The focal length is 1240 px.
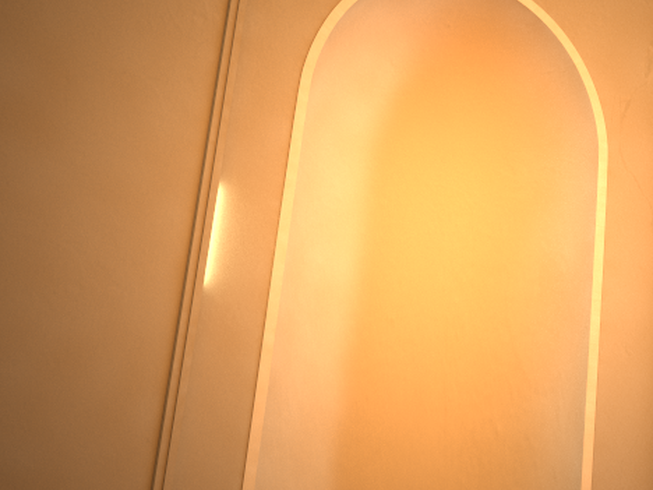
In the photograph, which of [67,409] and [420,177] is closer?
[67,409]

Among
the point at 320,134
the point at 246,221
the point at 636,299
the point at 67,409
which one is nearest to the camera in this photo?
the point at 67,409

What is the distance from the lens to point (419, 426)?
3747 mm

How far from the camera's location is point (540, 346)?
3659 millimetres

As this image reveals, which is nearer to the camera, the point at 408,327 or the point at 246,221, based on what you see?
the point at 246,221

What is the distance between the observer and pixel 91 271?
3.00m

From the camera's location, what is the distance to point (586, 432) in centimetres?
339

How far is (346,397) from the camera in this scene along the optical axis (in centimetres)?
371

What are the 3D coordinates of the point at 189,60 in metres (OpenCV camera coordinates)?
(-0.35, -0.47, 3.23)

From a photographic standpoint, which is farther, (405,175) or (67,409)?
(405,175)

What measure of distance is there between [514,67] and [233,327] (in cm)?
132

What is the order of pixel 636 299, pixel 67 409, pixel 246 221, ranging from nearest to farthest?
pixel 67 409 < pixel 246 221 < pixel 636 299

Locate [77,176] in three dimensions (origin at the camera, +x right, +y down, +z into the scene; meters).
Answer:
(-0.59, -0.16, 3.02)

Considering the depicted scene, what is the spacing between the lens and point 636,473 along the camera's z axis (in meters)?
3.38

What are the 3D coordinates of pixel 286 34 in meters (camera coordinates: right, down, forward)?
(-0.11, -0.57, 3.38)

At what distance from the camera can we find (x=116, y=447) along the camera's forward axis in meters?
2.97

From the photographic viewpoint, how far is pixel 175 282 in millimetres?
3108

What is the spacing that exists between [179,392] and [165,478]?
201mm

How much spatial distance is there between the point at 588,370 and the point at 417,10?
1216mm

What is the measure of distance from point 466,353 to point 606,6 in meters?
1.15

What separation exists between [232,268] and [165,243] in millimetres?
185

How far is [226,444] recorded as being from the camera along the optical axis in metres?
3.09

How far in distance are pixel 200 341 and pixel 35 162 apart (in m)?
0.58
